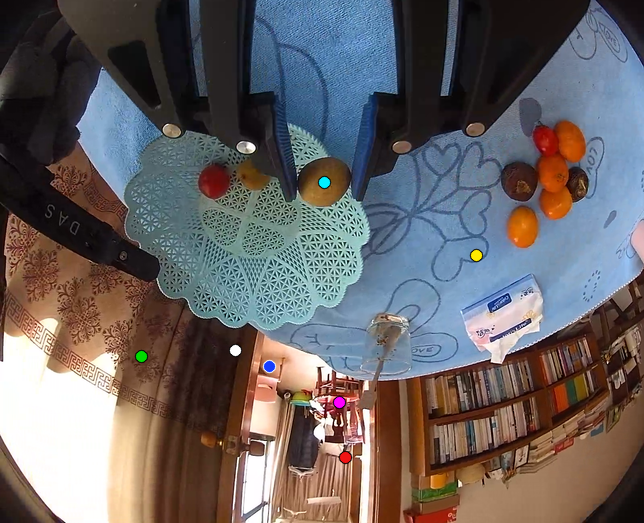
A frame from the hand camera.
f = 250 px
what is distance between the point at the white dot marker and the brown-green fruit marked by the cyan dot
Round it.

103 cm.

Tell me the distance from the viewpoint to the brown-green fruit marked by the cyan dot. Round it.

12 cm.

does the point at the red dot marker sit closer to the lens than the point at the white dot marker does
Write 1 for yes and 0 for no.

0

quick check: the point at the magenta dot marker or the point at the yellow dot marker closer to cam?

The point at the yellow dot marker.

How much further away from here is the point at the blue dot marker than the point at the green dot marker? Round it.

223 cm.

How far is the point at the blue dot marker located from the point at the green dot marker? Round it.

246 cm.

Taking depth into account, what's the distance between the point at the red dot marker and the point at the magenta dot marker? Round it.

234 cm.

